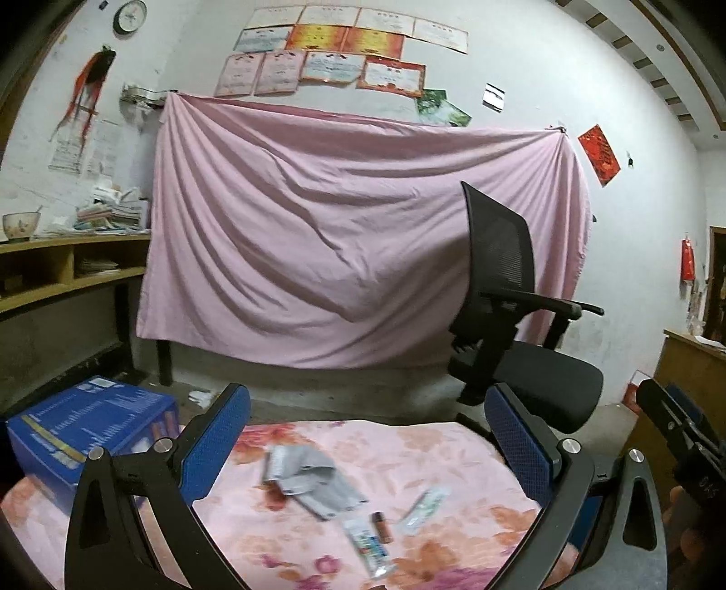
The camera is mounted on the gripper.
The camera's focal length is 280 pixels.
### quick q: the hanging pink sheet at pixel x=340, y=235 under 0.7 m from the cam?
No.

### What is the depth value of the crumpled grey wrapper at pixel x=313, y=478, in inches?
The depth is 8.4 in.

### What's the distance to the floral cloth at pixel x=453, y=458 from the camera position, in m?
The floral cloth at pixel x=453, y=458 sits about 0.309 m away.

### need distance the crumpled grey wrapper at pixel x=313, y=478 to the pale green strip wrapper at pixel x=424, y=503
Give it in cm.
I'd say 12.7 cm.

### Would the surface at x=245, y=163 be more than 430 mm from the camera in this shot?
Yes.

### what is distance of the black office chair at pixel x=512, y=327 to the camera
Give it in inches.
Around 20.8 in.

